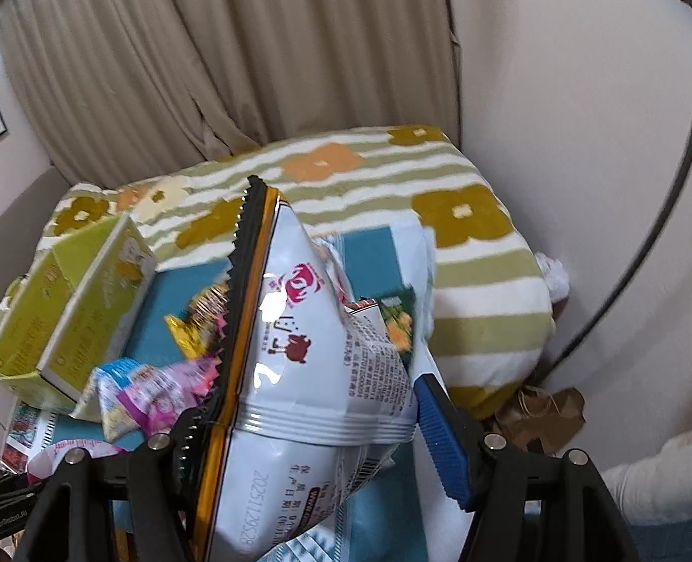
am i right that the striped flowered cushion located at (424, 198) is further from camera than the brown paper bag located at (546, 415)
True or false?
True
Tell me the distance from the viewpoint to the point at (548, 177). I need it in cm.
67.9 cm
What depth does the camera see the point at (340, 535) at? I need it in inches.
7.5 in
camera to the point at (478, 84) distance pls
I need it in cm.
92.5 cm
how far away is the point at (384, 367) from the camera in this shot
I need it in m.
0.090 m
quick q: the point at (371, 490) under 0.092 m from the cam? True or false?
False
